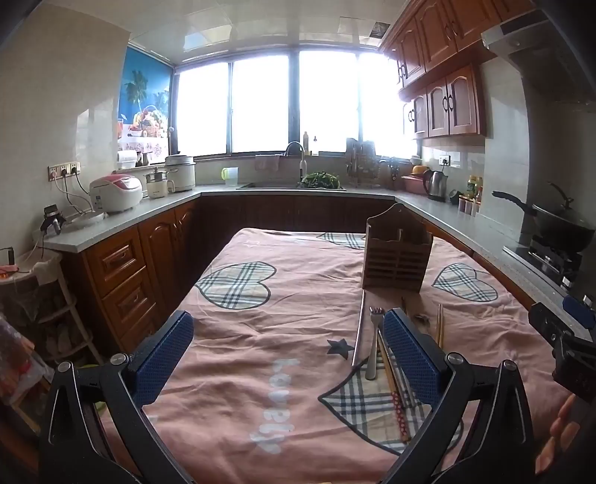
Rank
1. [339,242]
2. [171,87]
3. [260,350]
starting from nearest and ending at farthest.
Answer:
[260,350] → [339,242] → [171,87]

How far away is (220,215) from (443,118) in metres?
1.730

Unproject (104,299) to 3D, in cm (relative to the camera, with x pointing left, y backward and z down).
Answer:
(78.9, -74.5, 24.1)

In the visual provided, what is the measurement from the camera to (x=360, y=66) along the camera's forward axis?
5.760ft

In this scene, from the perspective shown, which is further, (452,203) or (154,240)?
(452,203)

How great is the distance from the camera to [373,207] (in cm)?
152.3

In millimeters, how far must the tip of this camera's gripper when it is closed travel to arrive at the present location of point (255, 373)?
206

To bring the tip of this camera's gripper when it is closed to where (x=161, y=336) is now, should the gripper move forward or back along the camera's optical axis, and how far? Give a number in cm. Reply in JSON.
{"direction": "back", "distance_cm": 5.1}

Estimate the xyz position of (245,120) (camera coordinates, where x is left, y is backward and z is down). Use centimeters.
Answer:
(43.0, -210.5, -128.3)

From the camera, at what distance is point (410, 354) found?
75mm

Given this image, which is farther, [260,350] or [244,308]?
[244,308]

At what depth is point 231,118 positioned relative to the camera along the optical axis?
2095mm

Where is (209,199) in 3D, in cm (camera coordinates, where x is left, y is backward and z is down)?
(58.2, -163.5, -33.7)

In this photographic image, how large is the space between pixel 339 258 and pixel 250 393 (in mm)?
457

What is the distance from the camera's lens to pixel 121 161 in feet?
4.378

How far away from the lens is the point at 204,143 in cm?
220.9

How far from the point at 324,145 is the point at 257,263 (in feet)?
6.148

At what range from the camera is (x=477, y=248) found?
0.586 meters

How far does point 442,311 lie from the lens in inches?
14.73

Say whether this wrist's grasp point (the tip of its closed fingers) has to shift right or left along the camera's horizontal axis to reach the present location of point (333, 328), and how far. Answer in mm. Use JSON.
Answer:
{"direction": "right", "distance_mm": 78}

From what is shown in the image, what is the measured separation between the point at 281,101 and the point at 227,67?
0.759 metres

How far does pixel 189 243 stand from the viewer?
1.531 metres

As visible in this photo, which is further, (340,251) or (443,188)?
(443,188)

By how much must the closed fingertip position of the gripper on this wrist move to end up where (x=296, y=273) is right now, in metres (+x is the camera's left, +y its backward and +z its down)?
(-0.024, -0.417, 0.036)

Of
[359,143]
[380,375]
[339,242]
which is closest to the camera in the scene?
[380,375]

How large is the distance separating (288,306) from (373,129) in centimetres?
220.3

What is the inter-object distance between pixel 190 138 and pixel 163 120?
39.1cm
